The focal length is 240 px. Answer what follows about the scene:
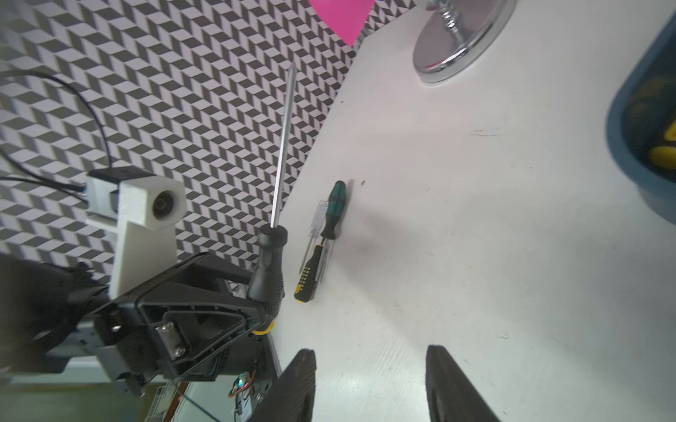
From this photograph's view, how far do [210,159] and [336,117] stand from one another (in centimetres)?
31.4

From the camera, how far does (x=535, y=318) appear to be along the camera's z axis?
0.538 ft

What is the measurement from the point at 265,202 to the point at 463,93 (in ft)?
1.734

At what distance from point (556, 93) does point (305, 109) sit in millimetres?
560

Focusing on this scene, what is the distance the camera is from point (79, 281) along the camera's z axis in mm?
206

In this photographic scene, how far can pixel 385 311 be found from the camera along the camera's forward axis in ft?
0.841

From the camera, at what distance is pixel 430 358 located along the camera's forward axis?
0.278 feet

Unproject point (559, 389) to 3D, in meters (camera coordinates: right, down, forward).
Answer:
(0.126, 0.097, 0.142)

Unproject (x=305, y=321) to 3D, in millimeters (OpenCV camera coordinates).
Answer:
(-71, 146, 359)

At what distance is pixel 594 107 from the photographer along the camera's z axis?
0.181 metres

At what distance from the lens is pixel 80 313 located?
18.1cm

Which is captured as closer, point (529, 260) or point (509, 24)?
point (529, 260)

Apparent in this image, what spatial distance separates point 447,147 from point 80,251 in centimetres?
69.6

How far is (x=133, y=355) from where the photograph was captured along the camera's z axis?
0.572 feet

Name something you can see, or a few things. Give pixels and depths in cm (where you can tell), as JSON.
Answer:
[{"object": "clear-handled screwdriver", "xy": [317, 216]}, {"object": "black-and-yellow screwdriver", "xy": [308, 272], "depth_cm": 37.0}]

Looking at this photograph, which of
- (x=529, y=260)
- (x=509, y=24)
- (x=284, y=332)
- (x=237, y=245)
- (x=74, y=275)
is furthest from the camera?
(x=237, y=245)

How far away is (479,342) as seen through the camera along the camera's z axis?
183mm

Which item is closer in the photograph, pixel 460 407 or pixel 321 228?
pixel 460 407
